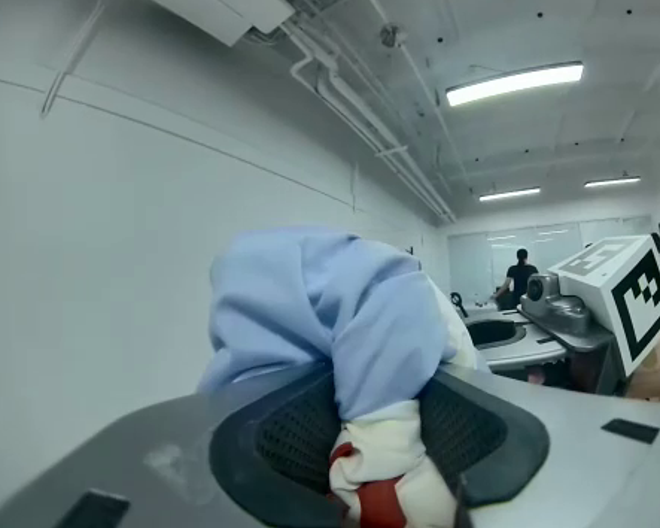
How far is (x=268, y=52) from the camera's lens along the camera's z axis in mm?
1535

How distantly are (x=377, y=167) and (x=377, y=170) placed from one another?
51 millimetres

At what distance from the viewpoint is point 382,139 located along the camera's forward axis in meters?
2.21

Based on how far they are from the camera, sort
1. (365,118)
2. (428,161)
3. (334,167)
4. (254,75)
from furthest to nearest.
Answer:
(428,161), (334,167), (365,118), (254,75)

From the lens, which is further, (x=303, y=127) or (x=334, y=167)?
(x=334, y=167)

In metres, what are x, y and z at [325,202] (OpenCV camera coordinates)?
(-0.052, -0.593, 2.127)

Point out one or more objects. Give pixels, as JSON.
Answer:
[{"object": "person", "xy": [523, 273]}]

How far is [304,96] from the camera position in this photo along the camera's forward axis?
1.91 m

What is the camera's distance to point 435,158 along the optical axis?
3466mm

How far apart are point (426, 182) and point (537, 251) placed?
3105 millimetres

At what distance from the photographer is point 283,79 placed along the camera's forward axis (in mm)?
1702

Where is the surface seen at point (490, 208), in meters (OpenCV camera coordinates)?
(3.435, -1.210, 3.968)

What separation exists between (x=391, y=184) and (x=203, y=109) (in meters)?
2.76

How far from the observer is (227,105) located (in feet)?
4.39

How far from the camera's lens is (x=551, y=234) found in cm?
326.2

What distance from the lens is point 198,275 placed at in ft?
4.07

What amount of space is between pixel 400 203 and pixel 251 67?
284.7 centimetres
